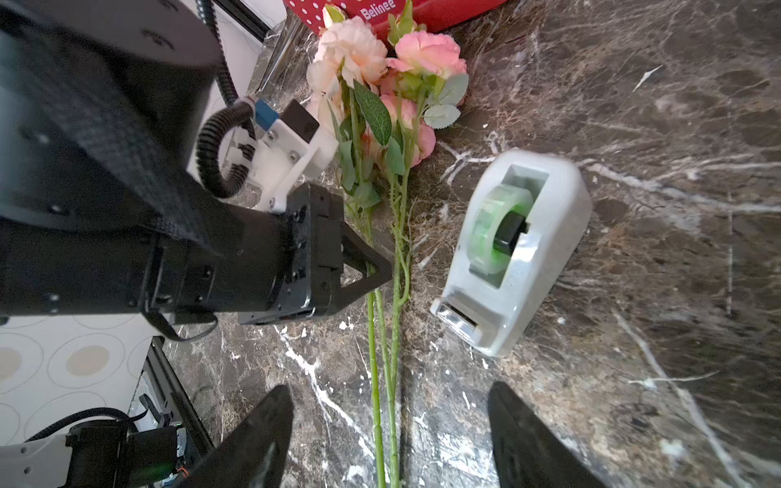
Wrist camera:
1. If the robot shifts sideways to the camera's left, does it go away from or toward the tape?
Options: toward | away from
away from
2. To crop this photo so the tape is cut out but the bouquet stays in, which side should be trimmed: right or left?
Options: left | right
right
